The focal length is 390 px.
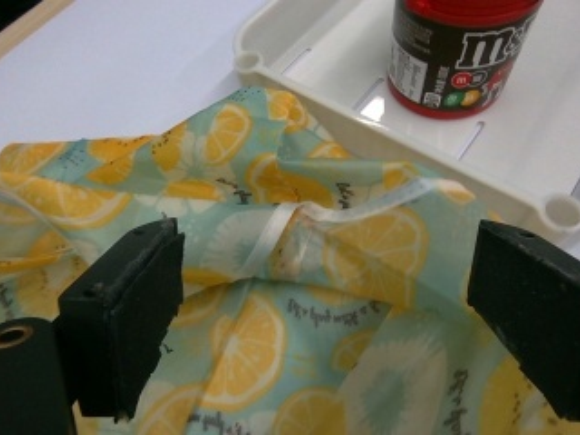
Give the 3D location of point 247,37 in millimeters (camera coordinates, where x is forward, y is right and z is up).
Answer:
(223, -24, 102)

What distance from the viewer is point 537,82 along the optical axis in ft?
0.733

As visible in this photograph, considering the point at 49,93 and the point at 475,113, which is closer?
the point at 475,113

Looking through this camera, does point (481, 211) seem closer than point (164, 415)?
Yes

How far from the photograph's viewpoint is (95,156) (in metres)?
0.228

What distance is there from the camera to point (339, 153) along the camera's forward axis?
0.610 ft

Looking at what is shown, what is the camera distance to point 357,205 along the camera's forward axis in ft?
0.563

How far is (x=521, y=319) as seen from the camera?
0.260ft

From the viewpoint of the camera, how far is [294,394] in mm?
163

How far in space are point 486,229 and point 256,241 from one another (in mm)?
94

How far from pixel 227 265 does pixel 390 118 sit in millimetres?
129

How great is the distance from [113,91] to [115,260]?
0.768 ft

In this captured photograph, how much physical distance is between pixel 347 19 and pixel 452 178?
0.161 metres

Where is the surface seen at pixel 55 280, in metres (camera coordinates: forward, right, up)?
(0.199, -0.119, -0.032)

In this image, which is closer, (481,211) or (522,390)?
(522,390)

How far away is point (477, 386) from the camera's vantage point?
0.420ft

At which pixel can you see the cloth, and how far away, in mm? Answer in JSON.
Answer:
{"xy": [270, 236], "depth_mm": 162}

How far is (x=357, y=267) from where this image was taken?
0.538ft
